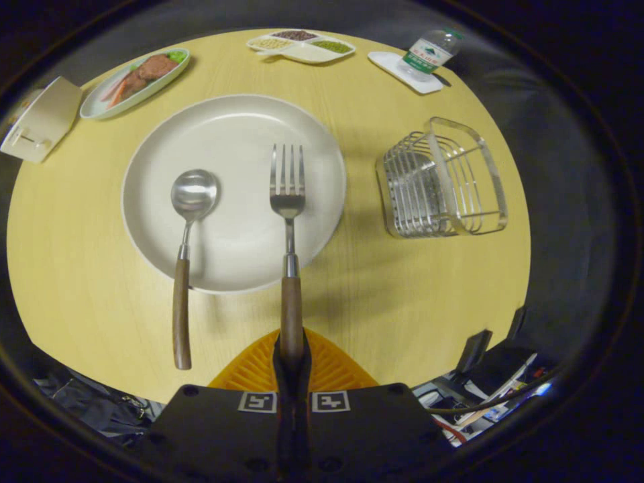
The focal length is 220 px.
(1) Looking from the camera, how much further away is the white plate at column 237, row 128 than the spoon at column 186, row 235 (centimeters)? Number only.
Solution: 3
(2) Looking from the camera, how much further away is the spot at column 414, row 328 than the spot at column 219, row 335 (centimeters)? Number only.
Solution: 4
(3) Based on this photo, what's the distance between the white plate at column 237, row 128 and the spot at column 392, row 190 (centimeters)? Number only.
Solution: 16
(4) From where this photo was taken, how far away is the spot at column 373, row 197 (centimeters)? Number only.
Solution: 21
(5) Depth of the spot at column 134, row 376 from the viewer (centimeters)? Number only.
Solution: 14
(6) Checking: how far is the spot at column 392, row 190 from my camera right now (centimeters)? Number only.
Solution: 19
